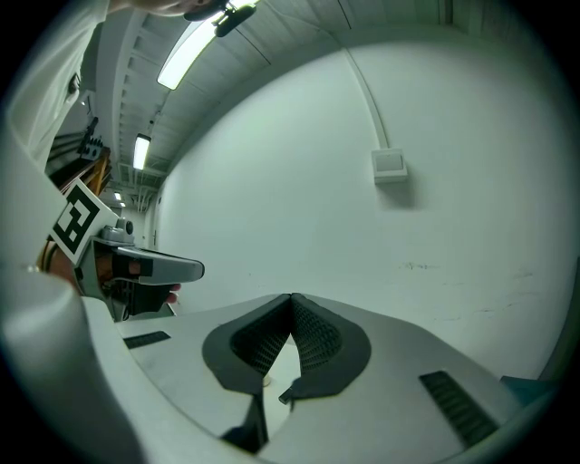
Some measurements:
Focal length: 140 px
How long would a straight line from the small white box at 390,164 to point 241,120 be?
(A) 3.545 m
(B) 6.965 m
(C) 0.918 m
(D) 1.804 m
(C) 0.918 m
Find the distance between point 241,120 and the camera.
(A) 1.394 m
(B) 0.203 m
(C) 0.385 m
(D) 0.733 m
(D) 0.733 m
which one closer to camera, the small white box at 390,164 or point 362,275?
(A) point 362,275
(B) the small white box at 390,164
(B) the small white box at 390,164
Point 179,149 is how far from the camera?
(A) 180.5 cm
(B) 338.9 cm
(A) 180.5 cm
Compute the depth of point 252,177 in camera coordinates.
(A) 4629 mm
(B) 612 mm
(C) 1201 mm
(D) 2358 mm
(B) 612 mm
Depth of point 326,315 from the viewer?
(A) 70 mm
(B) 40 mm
(A) 70 mm
